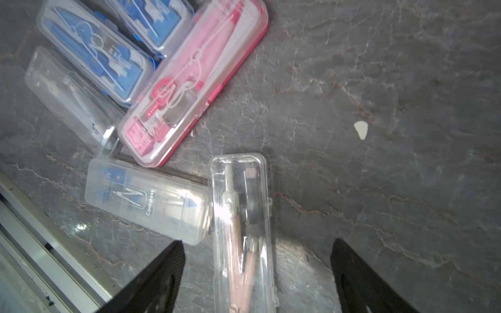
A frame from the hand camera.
<question>For alignment with the blue case at pixel (x=119, y=67), is a left correction of the hand required?</question>
<answer>Yes.</answer>
<question>Self-check: in my camera frame, up or down to aim at the blue case at pixel (x=119, y=67)?</question>
<answer>up</answer>
<question>Do I correct left or right to get aligned with the pink case at pixel (x=188, y=80)?</question>
<answer>left</answer>
<question>Still short of the blue case at pixel (x=119, y=67) after the jaws advance 60 mm straight ahead?</question>
<answer>Yes.</answer>
<question>Given the gripper's current pointing direction, how far ahead of the fingertips is the pink case at pixel (x=188, y=80) (mm)? Digits only.</question>
<answer>91</answer>
